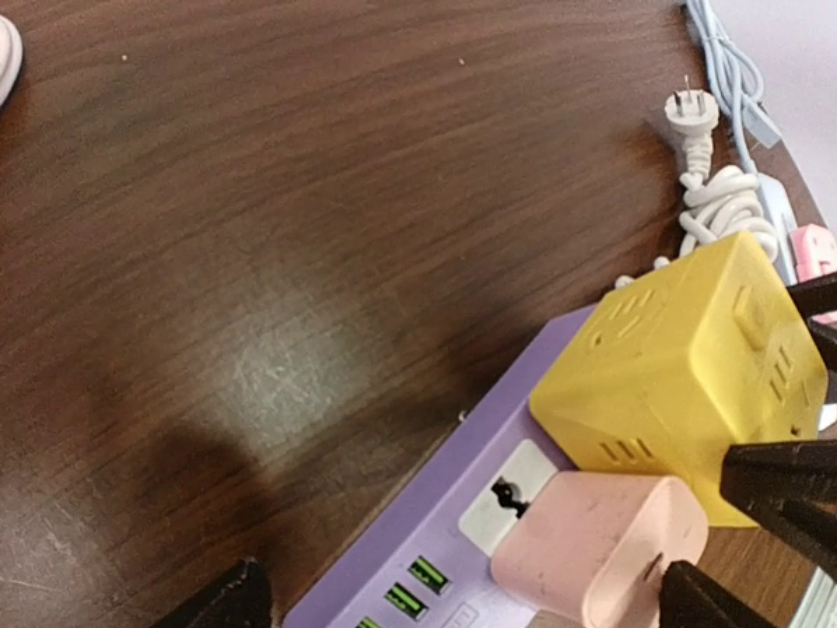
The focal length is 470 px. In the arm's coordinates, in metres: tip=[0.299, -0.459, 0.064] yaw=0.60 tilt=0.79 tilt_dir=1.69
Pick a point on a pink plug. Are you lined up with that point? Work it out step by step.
Pink plug: at (592, 546)
Where the gripper would land if it went straight down: (426, 572)
Gap right in the image ~ 0.027 m
Gap up in the image ~ 0.009 m
Image right, in the arm's axes = (cos(yaw), sin(yaw)) = (cos(0.60), sin(0.60)) = (0.825, 0.565)
Image up, in the arm's axes = (-sin(yaw), cos(yaw)) = (-0.565, 0.825)
Move = gap right * image right + gap up * image up = 0.027 * (0.825, 0.565) + 0.009 * (-0.565, 0.825) = (0.017, 0.023) m
New position = tip + move = (0.299, -0.459) + (0.017, 0.023) = (0.316, -0.436) m
Distance to move = sqrt(0.017**2 + 0.023**2) = 0.029 m
Lined up (within 0.02 m)? 0.029 >= 0.02, so no
